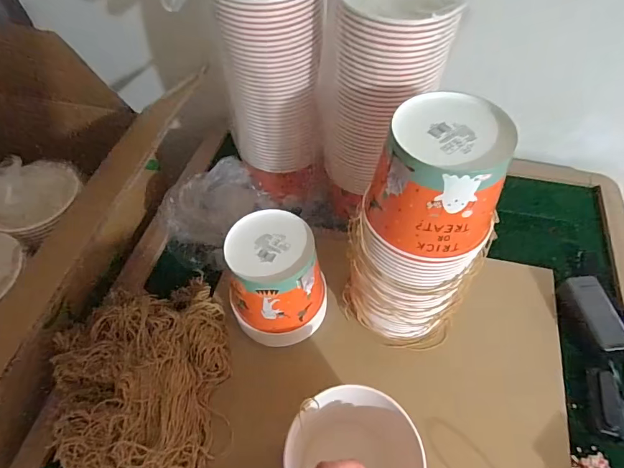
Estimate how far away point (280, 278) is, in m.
0.588
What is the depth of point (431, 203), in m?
0.500
